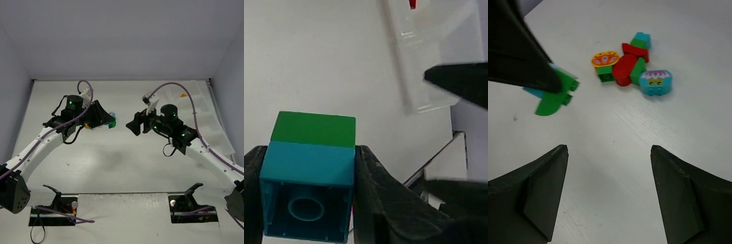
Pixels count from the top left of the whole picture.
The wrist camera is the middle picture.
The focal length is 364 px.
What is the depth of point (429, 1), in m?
0.632
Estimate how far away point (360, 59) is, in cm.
50.9
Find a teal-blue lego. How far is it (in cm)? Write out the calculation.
Location: (306, 193)
Edges: (302, 238), (309, 145)
Size in pixels = √((309 - 302)² + (238 - 145)²) = 93 px
True size ≈ 3.6 cm
Distance from the camera = focal length · true size / size in pixels = 364 · 3.6 / 93 = 14.1 cm
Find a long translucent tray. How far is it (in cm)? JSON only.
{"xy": [428, 42], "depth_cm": 53.9}
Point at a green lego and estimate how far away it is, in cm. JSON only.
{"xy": [313, 129], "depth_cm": 13.9}
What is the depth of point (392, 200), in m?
0.090
